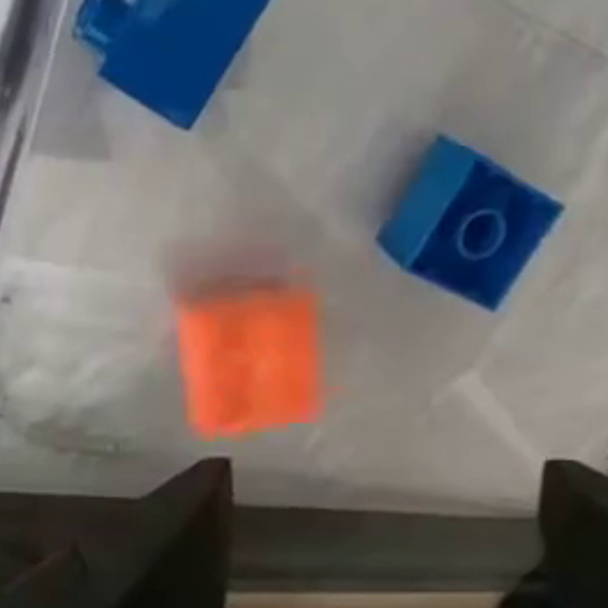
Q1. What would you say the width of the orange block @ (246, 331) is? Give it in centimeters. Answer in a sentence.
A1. Width-wise, the orange block @ (246, 331) comes in at 3.9 centimeters.

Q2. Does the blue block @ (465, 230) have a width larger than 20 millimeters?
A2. yes

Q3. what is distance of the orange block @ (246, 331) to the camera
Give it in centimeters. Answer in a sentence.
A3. The z-distance from the camera to the orange block @ (246, 331) is 20.4 centimeters.

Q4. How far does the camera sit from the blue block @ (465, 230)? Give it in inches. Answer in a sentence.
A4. The estimated depth of the blue block @ (465, 230) from the camera is 7.5 inches.

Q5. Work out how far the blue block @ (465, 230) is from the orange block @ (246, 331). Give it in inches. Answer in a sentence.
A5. Taking depth into account, the blue block @ (465, 230) and the orange block @ (246, 331) are 2.5 inches apart.

